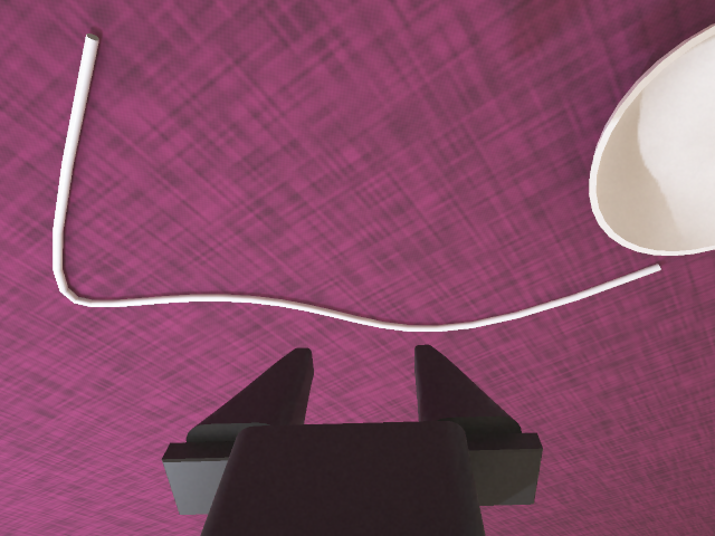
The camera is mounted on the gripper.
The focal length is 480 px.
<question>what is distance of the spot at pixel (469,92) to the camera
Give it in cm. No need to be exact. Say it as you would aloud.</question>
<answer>Twenty centimetres.</answer>
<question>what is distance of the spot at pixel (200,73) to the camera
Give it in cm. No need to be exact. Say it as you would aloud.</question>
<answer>Twenty centimetres.</answer>
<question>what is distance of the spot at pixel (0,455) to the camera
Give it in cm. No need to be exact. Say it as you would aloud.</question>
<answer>Forty-one centimetres.</answer>
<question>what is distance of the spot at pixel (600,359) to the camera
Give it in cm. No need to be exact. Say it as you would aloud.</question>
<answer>Thirty-three centimetres.</answer>
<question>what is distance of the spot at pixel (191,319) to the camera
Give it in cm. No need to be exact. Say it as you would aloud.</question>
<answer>Thirty centimetres.</answer>
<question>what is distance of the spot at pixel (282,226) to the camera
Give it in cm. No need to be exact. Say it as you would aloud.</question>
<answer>Twenty-five centimetres.</answer>
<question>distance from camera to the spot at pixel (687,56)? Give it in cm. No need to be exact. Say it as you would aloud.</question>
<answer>Eighteen centimetres.</answer>
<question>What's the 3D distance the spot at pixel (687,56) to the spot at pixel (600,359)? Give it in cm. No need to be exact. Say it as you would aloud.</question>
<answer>Twenty-two centimetres.</answer>
